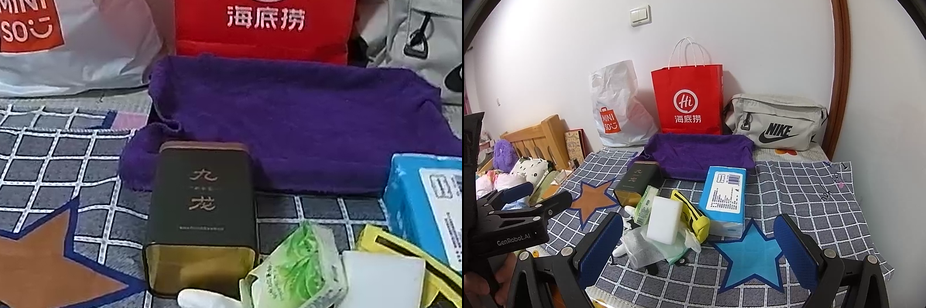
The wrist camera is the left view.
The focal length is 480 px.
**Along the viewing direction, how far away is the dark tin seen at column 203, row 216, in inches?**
Close to 13.3 inches.

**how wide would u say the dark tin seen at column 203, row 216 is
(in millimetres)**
The dark tin seen at column 203, row 216: about 78 millimetres.

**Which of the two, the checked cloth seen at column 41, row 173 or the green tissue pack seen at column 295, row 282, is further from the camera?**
The checked cloth, it's more distant.

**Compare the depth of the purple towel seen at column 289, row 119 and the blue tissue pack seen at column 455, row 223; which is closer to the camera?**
The blue tissue pack is the nearer one.

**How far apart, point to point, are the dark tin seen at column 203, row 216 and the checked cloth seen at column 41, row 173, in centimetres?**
About 21.1 centimetres, straight-line.

